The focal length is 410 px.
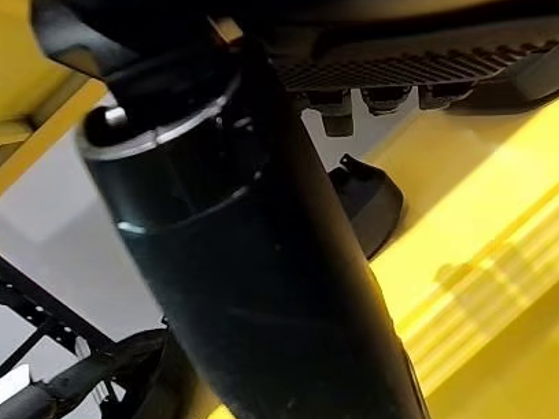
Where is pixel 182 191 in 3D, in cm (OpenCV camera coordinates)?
(-1.3, -0.3, 6.1)

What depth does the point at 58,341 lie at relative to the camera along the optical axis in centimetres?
80.4

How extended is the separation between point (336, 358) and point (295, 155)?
0.116 ft

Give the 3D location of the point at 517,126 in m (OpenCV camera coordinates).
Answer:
(0.219, -0.077, 0.354)

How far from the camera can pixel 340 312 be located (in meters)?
0.069

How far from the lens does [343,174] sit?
496 mm

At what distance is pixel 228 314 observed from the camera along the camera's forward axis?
0.221 ft

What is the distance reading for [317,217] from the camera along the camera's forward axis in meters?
0.066

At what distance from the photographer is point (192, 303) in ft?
0.224

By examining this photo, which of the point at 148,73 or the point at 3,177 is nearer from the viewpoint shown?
the point at 148,73

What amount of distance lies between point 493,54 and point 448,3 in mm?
18

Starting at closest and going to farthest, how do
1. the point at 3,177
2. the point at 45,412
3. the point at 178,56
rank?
1. the point at 178,56
2. the point at 45,412
3. the point at 3,177

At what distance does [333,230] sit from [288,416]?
1.40 inches

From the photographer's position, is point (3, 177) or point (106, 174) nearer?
point (106, 174)

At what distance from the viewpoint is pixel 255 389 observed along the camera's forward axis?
7.4 cm

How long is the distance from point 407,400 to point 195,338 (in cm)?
4.6

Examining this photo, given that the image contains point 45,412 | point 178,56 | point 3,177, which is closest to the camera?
point 178,56

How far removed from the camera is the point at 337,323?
0.229 ft

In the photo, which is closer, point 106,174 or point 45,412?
point 106,174

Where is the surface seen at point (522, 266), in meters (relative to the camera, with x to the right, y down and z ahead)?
(0.160, 0.038, 0.257)

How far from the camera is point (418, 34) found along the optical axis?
0.184ft

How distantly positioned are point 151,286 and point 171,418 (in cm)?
44.4

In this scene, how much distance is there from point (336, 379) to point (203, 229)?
3.6 centimetres
